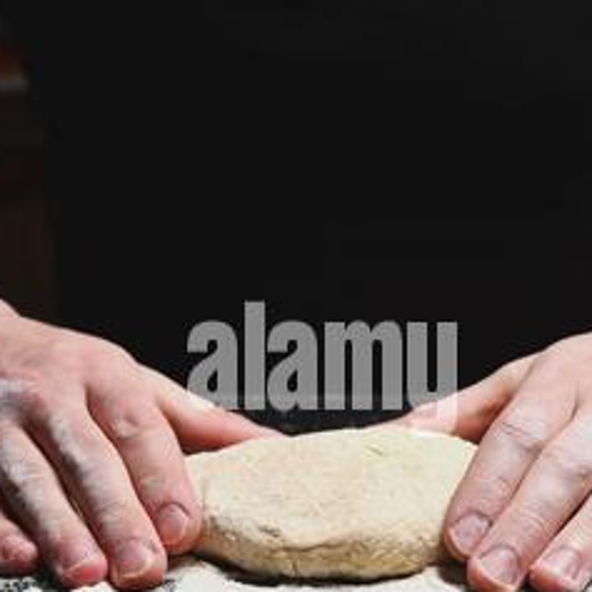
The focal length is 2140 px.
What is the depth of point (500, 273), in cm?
133.3
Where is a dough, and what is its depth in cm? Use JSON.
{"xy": [328, 503], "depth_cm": 98.3}
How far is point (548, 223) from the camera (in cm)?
132.6
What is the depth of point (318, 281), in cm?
132.5
